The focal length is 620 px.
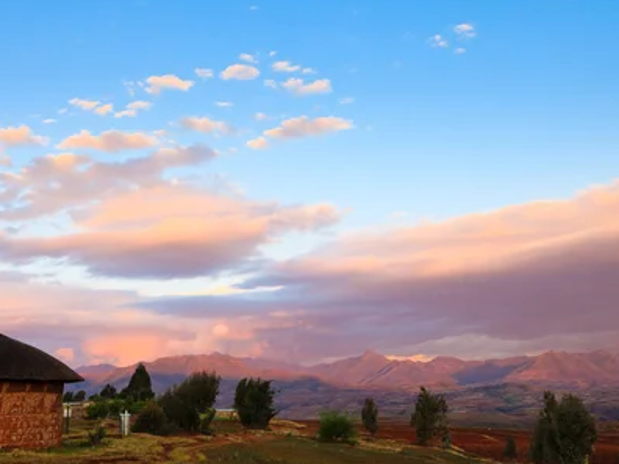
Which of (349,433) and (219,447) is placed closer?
(219,447)

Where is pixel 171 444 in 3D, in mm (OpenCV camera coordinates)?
(-6644, 10217, 29149)

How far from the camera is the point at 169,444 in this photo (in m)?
29.1

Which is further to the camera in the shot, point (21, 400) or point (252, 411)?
point (252, 411)

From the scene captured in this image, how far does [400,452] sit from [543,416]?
10420 mm

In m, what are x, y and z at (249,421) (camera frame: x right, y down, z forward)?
(-4.42, 13.88, 44.74)

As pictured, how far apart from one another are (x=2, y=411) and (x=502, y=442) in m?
55.8

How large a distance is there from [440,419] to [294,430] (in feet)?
38.1

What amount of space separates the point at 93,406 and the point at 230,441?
63.0 feet

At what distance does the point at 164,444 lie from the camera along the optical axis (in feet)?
94.8

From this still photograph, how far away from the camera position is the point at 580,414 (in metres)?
36.9

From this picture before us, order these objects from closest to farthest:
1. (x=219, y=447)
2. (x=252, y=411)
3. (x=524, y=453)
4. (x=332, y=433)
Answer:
1. (x=219, y=447)
2. (x=332, y=433)
3. (x=252, y=411)
4. (x=524, y=453)

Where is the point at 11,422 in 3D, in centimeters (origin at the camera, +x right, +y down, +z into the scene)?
(-1226, 786, 2484)

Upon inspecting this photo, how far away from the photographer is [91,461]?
73.0 ft

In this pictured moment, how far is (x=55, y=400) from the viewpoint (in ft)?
88.1

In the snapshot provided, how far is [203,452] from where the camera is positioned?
26.6 metres

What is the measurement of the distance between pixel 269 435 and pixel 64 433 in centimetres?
1244

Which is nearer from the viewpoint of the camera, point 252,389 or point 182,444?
point 182,444

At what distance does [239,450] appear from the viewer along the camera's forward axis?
2778 centimetres

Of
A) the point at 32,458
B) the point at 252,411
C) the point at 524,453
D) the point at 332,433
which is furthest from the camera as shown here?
the point at 524,453

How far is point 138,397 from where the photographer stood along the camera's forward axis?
63.6 meters

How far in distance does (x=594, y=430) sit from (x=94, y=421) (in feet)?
110

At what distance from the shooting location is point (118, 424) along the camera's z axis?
40514 mm
